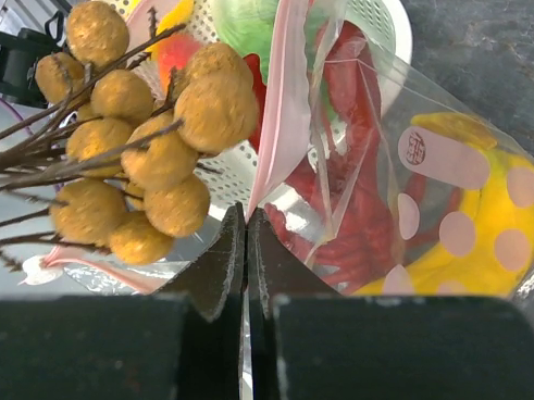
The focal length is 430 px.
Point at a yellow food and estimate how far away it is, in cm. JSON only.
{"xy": [176, 210], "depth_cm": 15.0}
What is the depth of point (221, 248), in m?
0.105
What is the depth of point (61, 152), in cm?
15.4
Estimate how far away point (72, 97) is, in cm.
15.8
